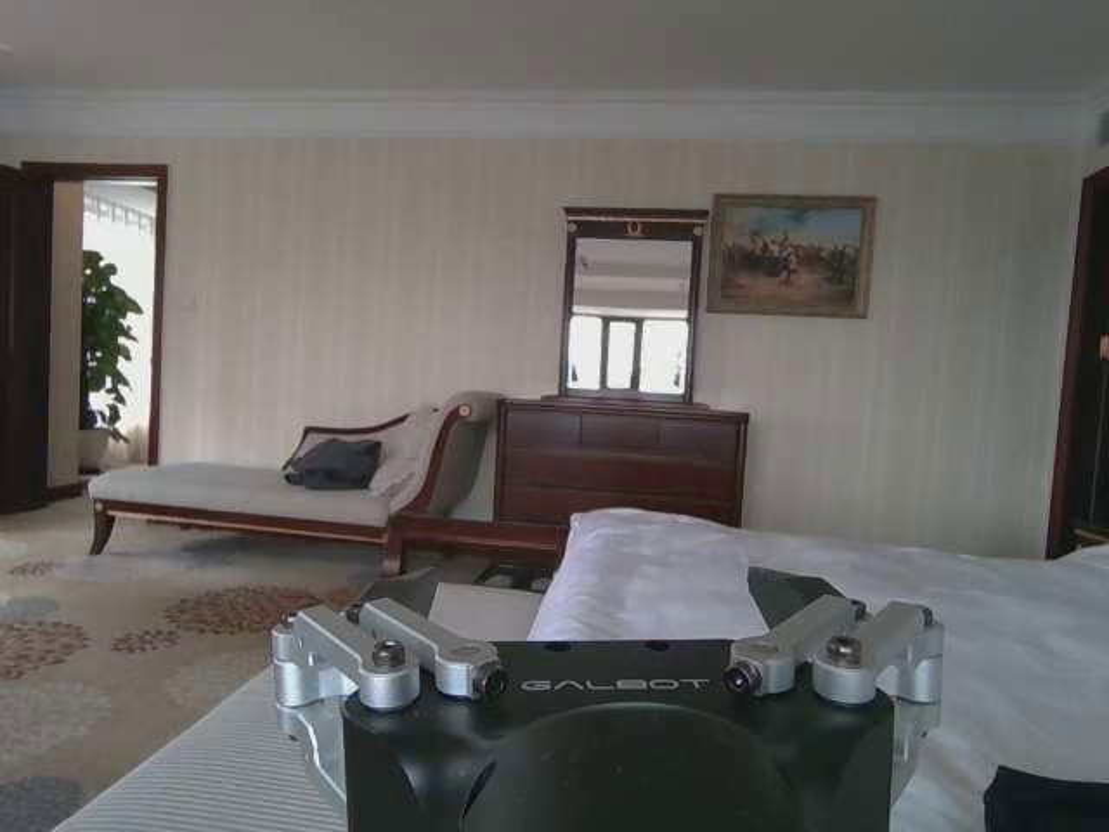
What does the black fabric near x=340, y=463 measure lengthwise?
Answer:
0.44m
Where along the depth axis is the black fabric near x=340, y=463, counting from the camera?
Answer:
3.29m
